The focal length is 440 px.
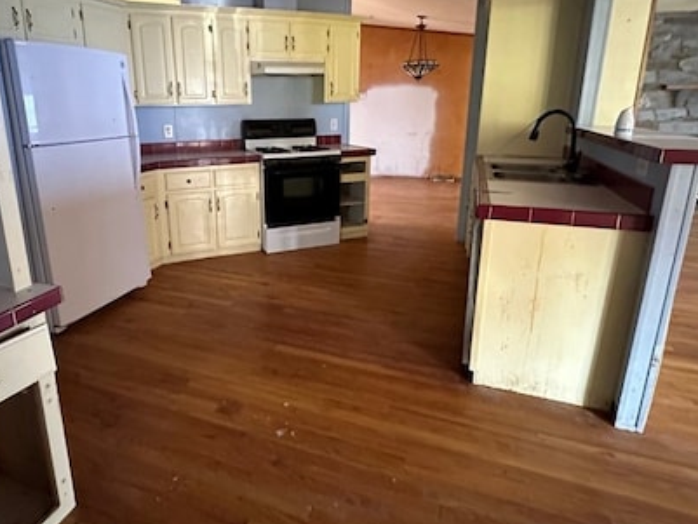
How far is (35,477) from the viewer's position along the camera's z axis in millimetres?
1593

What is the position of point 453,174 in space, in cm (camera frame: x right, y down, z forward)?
(177, -160, 813)

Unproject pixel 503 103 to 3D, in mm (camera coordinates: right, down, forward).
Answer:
(1256, -1348, 3822)

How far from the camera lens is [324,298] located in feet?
10.6

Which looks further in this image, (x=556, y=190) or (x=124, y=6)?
(x=124, y=6)

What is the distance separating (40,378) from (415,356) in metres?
1.85

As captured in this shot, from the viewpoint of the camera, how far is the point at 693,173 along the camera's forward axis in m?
1.81

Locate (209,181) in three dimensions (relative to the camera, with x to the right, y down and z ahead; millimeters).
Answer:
(-1210, -697, 3618)

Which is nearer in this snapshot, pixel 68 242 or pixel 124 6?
pixel 68 242

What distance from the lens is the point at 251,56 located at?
3.67 meters

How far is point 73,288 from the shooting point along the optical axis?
98.6 inches

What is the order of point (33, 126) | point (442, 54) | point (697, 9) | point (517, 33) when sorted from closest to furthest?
1. point (33, 126)
2. point (517, 33)
3. point (697, 9)
4. point (442, 54)

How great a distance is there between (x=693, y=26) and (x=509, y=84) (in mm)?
3631

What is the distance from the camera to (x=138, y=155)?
2.77 metres

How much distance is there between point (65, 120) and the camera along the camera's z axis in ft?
7.33

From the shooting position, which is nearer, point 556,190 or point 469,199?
point 556,190

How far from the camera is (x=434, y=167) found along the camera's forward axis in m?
8.10

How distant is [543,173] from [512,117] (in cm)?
89

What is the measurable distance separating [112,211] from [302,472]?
1.98 m

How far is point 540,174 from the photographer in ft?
10.3

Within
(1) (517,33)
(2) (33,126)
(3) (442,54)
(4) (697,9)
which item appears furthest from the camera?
(3) (442,54)

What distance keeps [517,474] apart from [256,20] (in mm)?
3651

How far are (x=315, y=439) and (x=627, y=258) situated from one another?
1.52 meters
